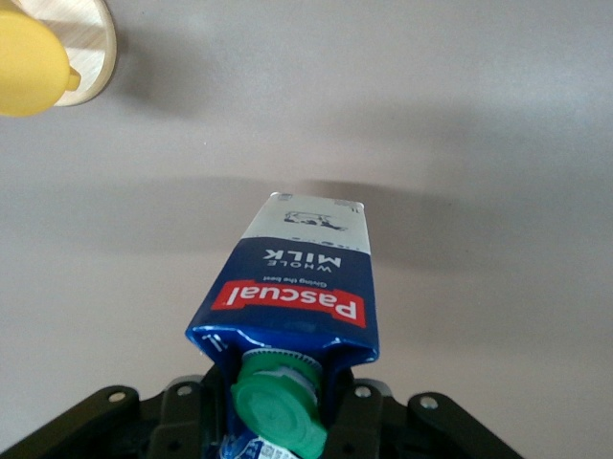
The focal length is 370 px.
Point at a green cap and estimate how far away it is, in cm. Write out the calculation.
Pixel: (273, 392)
Edge pixels: (236, 409), (316, 401)
Apparent size = √((316 - 236)² + (409 - 401)²) = 80 px
Real size ≈ 2.6 cm
Depth = focal length · real size / apparent size = 370 · 2.6 / 80 = 12.0 cm
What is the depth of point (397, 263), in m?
0.420
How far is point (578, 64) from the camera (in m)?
0.343
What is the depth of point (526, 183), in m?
0.382
